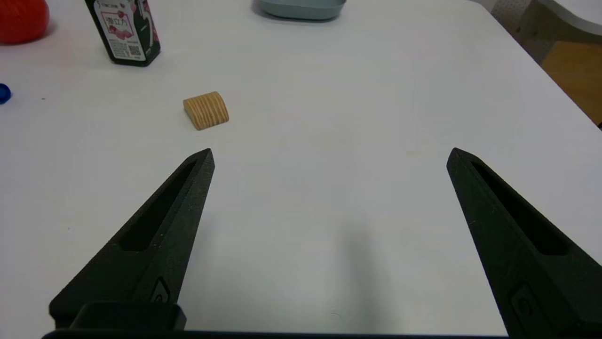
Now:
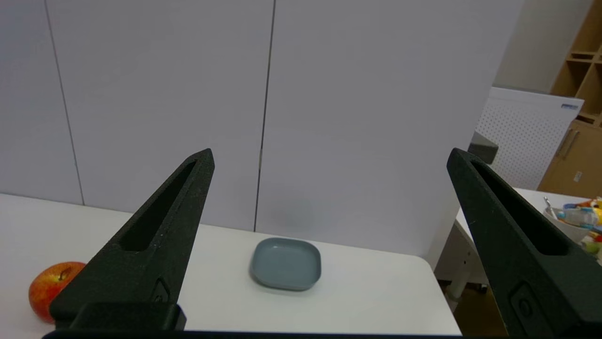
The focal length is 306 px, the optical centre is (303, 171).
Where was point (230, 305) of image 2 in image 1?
[232, 32]
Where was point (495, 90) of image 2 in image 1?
out of view
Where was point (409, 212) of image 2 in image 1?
out of view
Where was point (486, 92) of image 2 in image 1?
out of view
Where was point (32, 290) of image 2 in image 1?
out of view
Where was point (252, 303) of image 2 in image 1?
[261, 32]
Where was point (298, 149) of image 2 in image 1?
out of view
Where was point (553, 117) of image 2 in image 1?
out of view
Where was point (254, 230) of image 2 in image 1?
out of view
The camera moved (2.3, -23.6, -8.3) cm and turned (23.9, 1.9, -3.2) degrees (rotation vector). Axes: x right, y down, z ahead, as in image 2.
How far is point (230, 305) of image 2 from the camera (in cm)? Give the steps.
In image 1: (232, 32)
Lens distortion: small
Corrected for the turn = (232, 32) rotated by (-23.9, -1.9, 3.2) degrees = (232, 164)
Shift in y = 164 - 305 = -141 px
Pixels from centre = 164 - 171 = -7 px
Depth = (focal length × move down - pixels from centre × move ahead) / shift = (306 × (-23.6) - (-7) × (-8.3)) / (-141) = (-7221.6 - 58.1) / (-141) = -7279.7 / (-141) = 51.6 cm
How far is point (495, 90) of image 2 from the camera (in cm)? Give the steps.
In image 1: out of view, so can't triangulate
Depth by eye ≈ 135.7 cm
